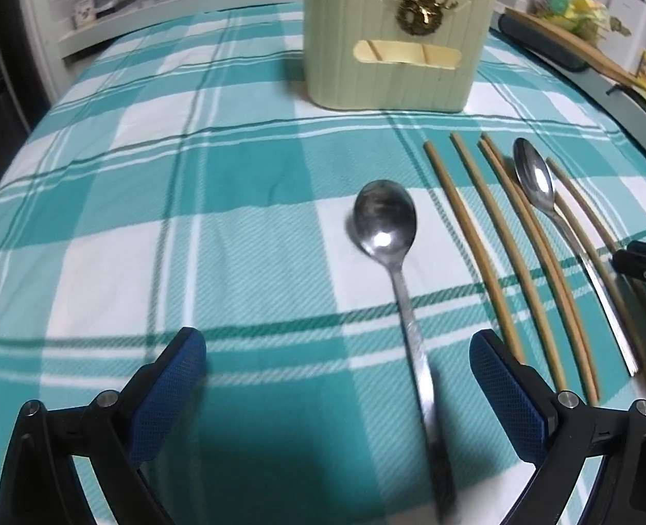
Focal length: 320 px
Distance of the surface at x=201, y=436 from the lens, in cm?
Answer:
Around 11.6 cm.
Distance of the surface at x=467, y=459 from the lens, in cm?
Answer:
Around 11.0 cm.
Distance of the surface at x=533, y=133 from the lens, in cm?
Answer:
Around 25.7 cm.
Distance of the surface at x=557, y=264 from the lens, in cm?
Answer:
Around 16.4 cm.
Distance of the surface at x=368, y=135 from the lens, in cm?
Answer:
Around 23.1 cm.
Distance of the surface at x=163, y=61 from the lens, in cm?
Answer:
Around 33.7 cm.
